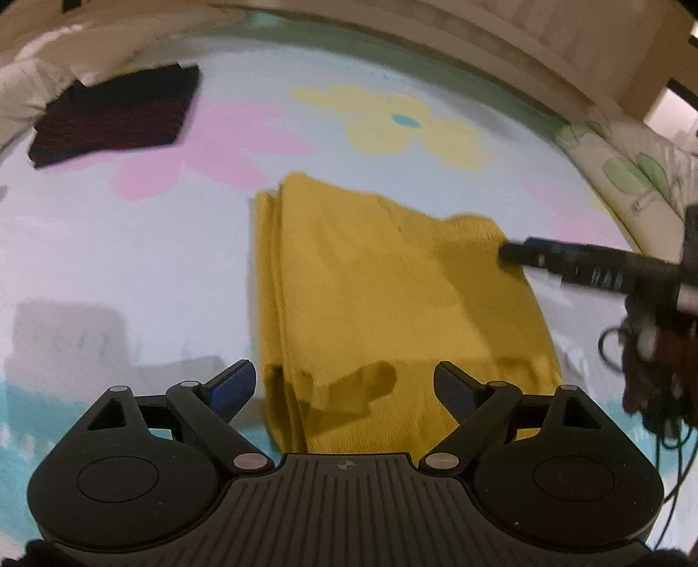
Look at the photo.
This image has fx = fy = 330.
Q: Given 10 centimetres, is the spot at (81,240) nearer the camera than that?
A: no
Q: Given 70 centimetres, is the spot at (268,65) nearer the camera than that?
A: yes
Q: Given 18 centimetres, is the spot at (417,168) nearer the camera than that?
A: no
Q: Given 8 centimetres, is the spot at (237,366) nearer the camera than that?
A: no
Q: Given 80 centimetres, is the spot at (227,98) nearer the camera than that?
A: yes
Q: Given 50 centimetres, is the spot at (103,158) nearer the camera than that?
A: yes
